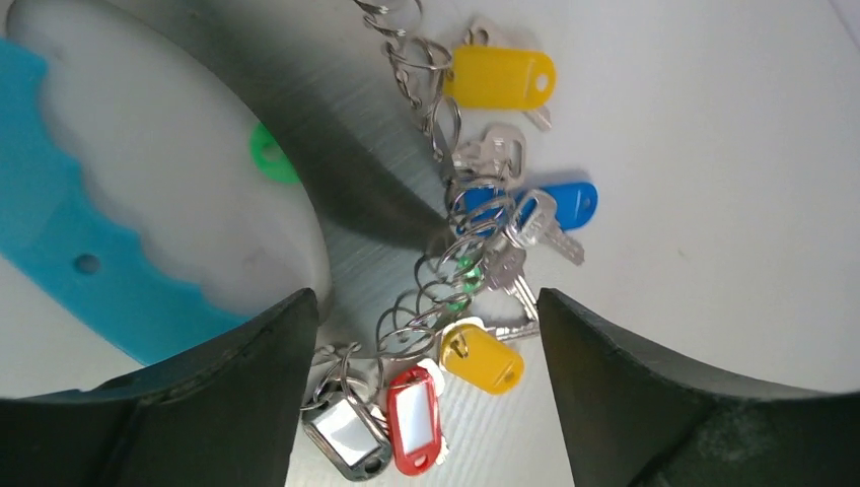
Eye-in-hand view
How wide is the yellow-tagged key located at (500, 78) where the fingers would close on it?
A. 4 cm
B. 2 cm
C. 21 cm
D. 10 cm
B
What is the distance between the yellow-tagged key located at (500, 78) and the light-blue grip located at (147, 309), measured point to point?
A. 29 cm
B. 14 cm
B
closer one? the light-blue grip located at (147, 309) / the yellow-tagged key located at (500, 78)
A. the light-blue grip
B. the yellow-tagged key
A
